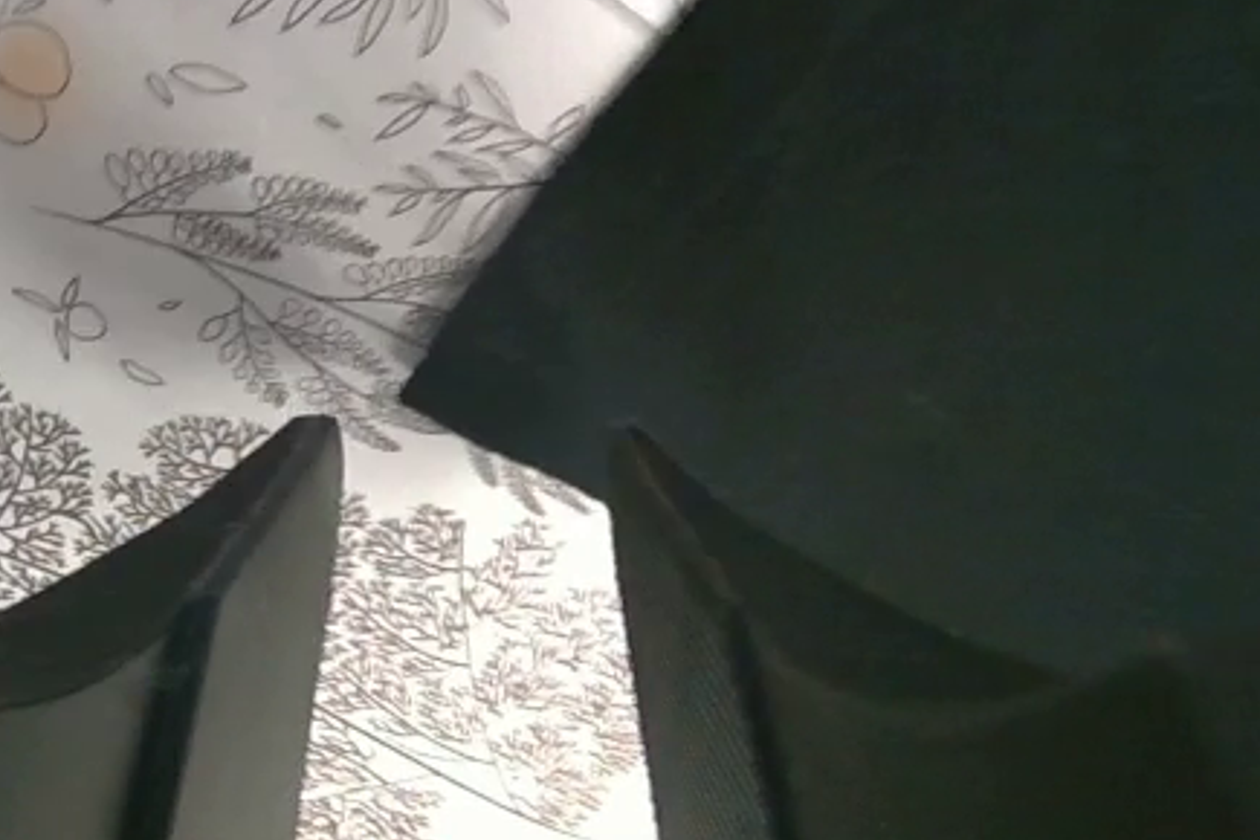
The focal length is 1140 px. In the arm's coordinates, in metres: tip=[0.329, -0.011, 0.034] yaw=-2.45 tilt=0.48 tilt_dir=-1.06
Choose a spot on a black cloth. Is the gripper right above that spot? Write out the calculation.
Black cloth: pixel (992, 241)
Going straight down, the gripper lands at: (455, 389)
Error right in the picture ≈ 0.075 m
Error up in the picture ≈ 0.022 m
Picture right, in the arm's axes = (cos(yaw), sin(yaw)) = (cos(-2.45), sin(-2.45)) = (-0.770, -0.638)
Picture up, in the arm's axes = (-sin(yaw), cos(yaw)) = (0.638, -0.770)
Move = error right × picture right + error up × picture up = 0.075 × (-0.770, -0.638) + 0.022 × (0.638, -0.770) = (-0.044, -0.065) m
New position = tip + move = (0.329, -0.011) + (-0.044, -0.065) = (0.285, -0.076) m
Distance to move = √((-0.044)² + (-0.065)²) = 0.078 m
Lined up (within 0.02 m)? 0.078 ≥ 0.02, so no
